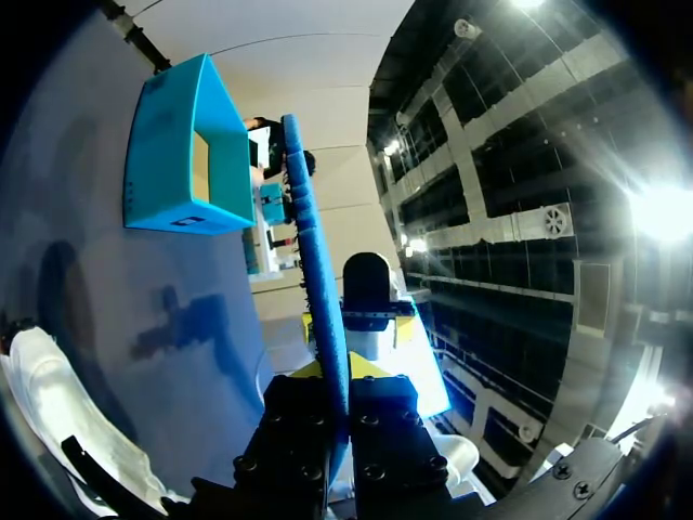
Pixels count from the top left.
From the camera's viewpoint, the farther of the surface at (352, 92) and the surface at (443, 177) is the surface at (443, 177).
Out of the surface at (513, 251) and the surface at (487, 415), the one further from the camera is the surface at (487, 415).
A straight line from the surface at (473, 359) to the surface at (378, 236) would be 4.40m long.
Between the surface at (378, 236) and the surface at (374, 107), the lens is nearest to the surface at (378, 236).
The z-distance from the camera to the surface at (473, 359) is 4.62m.
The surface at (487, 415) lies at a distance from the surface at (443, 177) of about 6.01m.
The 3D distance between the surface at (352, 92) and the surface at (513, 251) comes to 3.69m.
